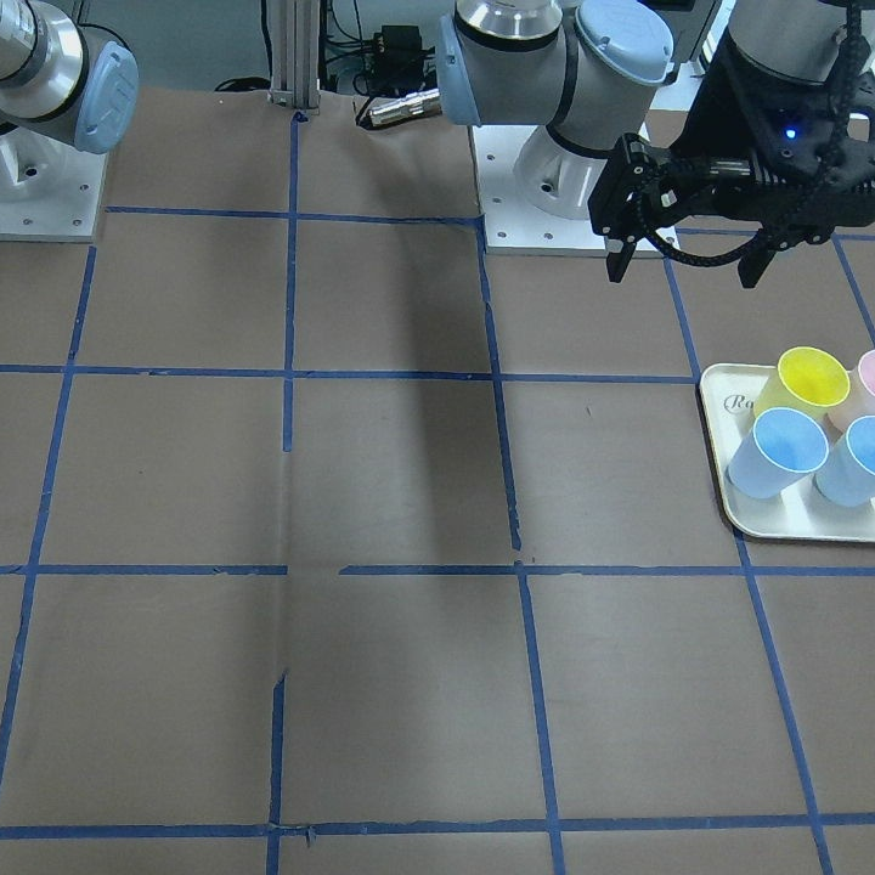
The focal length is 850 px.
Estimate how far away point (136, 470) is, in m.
0.902
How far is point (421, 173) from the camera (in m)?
1.137
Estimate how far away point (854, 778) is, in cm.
77.5
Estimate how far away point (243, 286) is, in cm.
102.9
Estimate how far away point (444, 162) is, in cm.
115.3
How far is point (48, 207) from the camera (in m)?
1.061
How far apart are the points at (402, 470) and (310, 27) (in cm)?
61.6
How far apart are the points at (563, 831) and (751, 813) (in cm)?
17.3
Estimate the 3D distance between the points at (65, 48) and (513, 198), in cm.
56.5
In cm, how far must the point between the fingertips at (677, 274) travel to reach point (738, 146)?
13.3
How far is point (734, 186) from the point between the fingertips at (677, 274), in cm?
17.3
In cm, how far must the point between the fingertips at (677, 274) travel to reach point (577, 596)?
38.0
